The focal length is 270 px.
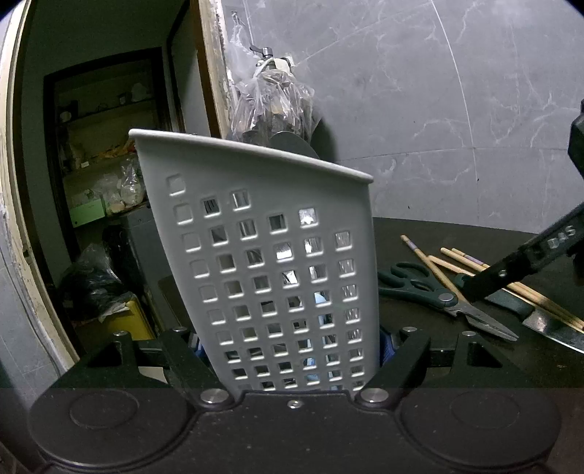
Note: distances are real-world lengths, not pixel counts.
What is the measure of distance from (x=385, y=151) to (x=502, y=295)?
16.42 inches

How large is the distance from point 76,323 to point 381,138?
1700 millimetres

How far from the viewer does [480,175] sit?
0.392 m

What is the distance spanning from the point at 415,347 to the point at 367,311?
22 millimetres

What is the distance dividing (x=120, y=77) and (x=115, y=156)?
662mm

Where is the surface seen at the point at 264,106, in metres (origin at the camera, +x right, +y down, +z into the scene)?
(-0.064, -0.306, 0.510)

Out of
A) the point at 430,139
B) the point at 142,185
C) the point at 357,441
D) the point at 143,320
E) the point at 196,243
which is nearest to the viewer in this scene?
the point at 357,441

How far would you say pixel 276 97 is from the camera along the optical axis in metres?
0.526

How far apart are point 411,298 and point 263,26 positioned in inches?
35.49

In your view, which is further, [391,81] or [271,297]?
[391,81]

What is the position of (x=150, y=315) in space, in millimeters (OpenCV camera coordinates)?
(-877, 378, 1473)

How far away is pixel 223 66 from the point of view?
0.706 meters

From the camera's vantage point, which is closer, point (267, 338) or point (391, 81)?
point (267, 338)

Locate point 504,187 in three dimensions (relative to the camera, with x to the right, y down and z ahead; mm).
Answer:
(363, -114, 358)

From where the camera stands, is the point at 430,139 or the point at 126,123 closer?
the point at 430,139

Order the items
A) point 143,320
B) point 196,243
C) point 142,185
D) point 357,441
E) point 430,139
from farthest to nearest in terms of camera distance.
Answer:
1. point 142,185
2. point 143,320
3. point 430,139
4. point 196,243
5. point 357,441

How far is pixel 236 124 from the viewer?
52.6 cm

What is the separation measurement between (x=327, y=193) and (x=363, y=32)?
60.4 centimetres

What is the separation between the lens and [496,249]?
32.2cm

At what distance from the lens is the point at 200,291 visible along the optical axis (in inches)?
3.40

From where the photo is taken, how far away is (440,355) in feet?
0.279

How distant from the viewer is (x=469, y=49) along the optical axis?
0.970ft

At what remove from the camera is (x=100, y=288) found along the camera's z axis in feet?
4.201
